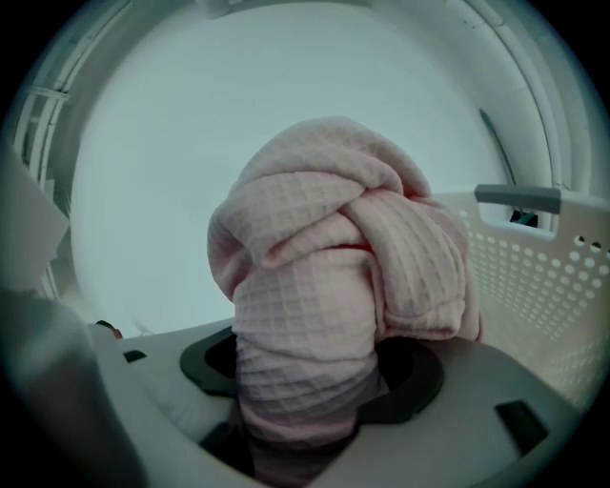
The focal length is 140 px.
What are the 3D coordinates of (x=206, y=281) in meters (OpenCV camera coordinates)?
(-0.322, 0.125, 0.403)

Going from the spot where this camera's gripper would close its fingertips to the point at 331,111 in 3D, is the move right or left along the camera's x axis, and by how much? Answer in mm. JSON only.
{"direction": "right", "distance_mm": 70}

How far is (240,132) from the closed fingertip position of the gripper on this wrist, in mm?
416

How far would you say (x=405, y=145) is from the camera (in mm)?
319

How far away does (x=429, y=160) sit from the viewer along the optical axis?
1.086ft

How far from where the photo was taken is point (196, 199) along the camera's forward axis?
335 millimetres

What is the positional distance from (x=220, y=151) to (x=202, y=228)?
0.708 ft

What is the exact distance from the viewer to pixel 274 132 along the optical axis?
0.302 m

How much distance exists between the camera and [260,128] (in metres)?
0.297

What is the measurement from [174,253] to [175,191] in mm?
196

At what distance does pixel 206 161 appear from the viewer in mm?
309

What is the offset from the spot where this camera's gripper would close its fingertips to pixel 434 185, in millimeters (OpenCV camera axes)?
(411, -235, 244)

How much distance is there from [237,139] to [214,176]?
0.370 ft

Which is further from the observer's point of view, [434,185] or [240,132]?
[434,185]

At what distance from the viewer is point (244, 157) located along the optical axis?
12.40 inches

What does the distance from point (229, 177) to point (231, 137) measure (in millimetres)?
107

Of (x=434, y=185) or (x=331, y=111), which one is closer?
(x=331, y=111)

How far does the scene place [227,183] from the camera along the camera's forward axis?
32.9 cm

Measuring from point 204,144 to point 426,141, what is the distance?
64.8 cm

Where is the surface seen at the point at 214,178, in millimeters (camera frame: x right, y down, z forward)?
(-240, -169, 324)

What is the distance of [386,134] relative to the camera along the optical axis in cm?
31.1

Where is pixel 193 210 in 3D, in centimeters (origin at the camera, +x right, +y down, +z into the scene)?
(-31.7, -9.2, 34.2)

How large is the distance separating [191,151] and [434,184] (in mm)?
729
